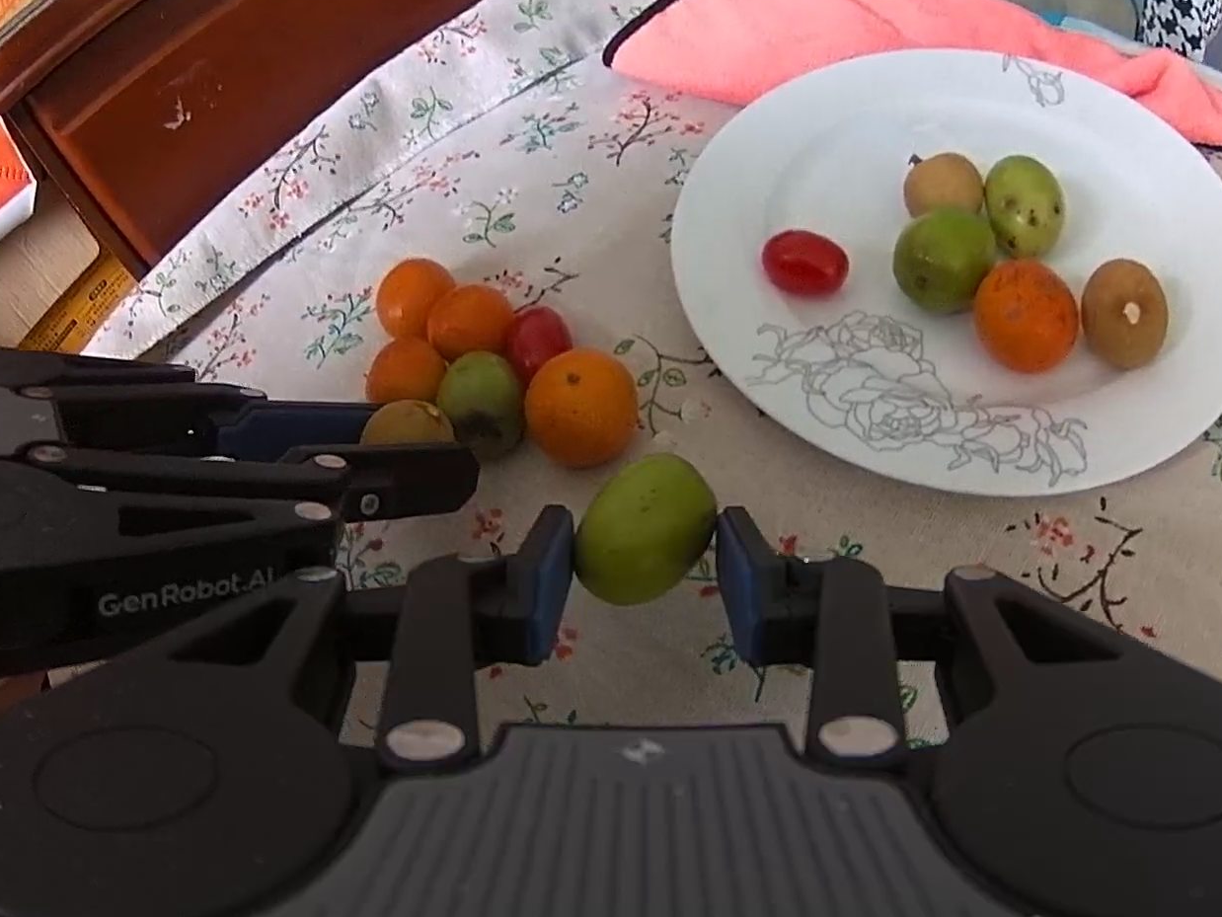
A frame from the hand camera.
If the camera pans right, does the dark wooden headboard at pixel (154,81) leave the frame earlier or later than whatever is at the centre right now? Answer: earlier
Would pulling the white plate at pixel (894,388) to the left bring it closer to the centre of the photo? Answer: yes
